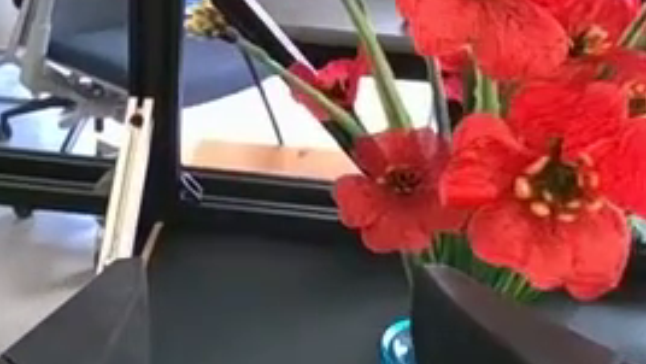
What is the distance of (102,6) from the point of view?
2.001 meters

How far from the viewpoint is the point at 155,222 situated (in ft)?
2.038

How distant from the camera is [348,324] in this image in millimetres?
539

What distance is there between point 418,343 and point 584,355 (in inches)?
1.10

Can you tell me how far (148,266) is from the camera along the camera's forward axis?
22.66 inches

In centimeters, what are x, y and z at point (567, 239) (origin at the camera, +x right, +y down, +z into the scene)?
(5.6, 1.3, 19.0)

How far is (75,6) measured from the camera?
197.8cm

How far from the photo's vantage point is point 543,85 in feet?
0.632

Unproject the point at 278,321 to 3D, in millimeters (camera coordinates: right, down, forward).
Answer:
(-32, 94, 533)

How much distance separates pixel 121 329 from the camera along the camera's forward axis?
0.261ft

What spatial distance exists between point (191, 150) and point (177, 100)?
14.5 cm

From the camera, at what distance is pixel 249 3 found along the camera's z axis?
578 millimetres

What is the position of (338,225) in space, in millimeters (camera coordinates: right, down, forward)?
(10, 34, 637)

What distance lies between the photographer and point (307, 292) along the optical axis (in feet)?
1.855
